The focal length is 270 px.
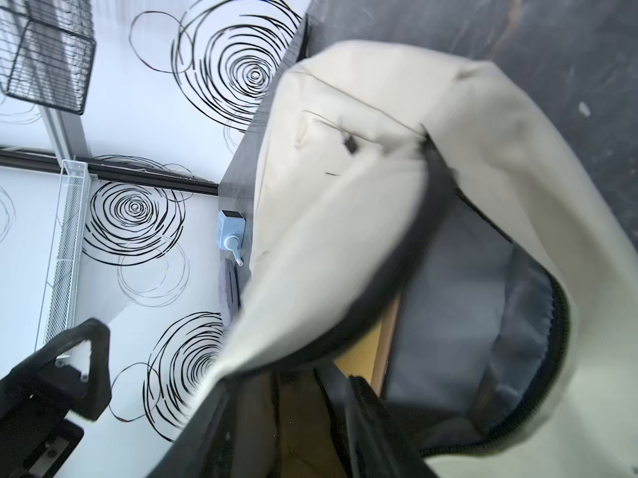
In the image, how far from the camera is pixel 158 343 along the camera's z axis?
0.689 meters

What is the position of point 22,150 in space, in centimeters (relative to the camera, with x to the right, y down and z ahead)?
(-78.7, -21.9, 62.1)

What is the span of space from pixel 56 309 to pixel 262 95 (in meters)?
0.679

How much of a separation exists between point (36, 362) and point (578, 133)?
0.373 metres

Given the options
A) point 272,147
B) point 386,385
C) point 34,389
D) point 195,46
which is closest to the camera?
point 34,389

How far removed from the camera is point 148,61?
0.515m

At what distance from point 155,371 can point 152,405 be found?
0.074 m

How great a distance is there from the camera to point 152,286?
0.723m

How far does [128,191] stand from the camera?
765 millimetres

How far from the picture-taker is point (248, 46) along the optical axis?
0.531 meters

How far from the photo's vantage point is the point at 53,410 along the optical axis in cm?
17.6

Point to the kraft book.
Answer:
(360, 360)

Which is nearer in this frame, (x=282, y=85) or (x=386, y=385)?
(x=386, y=385)

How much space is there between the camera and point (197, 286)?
0.791 metres

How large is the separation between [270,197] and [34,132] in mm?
702

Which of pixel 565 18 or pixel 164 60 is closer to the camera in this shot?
pixel 565 18

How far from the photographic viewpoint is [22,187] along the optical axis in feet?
2.017

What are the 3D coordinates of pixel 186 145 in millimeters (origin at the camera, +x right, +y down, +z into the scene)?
(-392, -256, 744)
